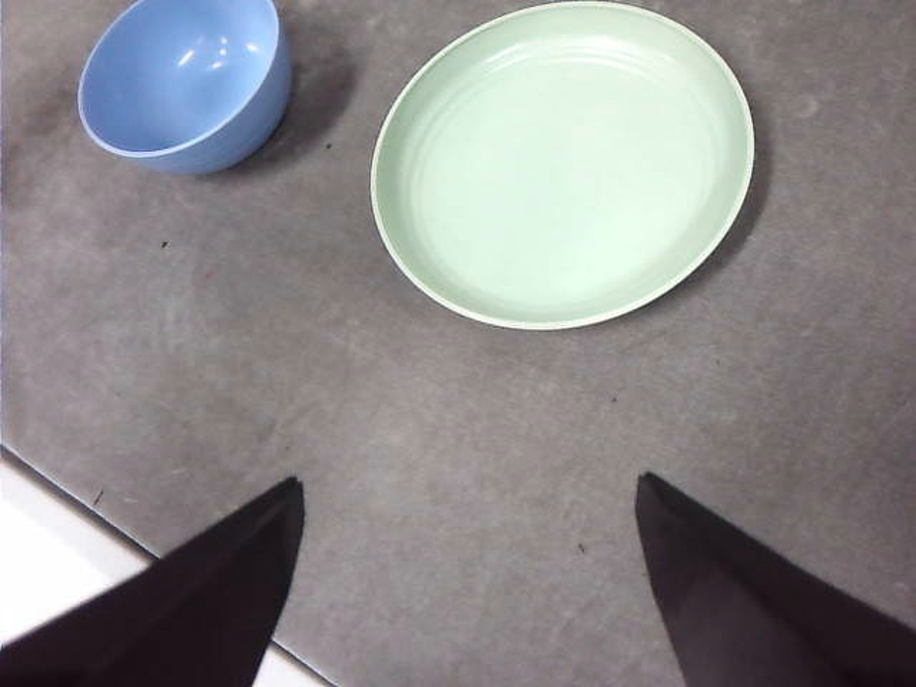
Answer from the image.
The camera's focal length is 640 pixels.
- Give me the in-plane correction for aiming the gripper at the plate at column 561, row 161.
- I'd say 52 millimetres to the right and 35 millimetres up.
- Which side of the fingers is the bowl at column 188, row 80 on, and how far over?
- Close to 195 millimetres to the left.
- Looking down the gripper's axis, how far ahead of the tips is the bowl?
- 380 millimetres ahead.
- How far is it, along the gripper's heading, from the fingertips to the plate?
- Approximately 273 millimetres.
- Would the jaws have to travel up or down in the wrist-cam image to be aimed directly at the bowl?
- Up, in its own frame.
